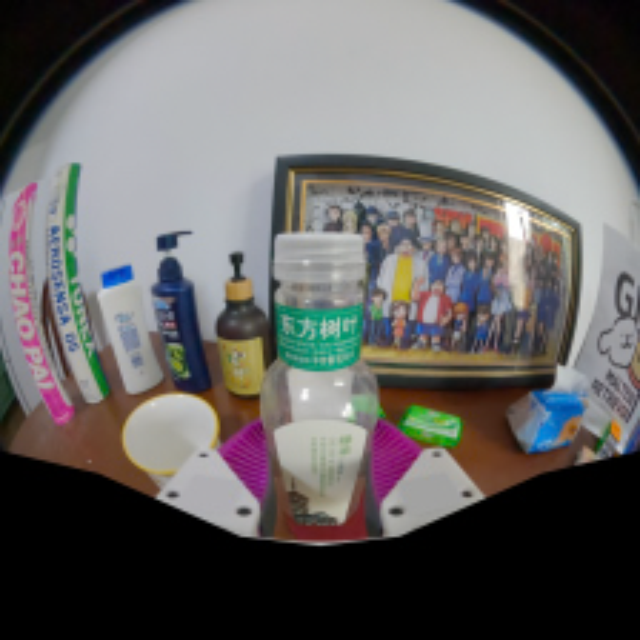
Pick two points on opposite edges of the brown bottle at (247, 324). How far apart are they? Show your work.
Real size: about 6.3 cm
Endpoints: (218, 324), (267, 324)
Size in the image = 267 - 218 = 49 px
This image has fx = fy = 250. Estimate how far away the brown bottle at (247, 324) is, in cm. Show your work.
Depth = focal length * real size / size in the image = 250 * 6.3 / 49 = 32.1 cm
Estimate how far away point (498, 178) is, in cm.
31.1
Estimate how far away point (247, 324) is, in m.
0.30
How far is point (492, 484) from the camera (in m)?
0.18
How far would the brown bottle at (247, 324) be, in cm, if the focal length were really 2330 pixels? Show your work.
Depth = focal length * real size / size in the image = 2330 * 6.3 / 49 = 299.6 cm
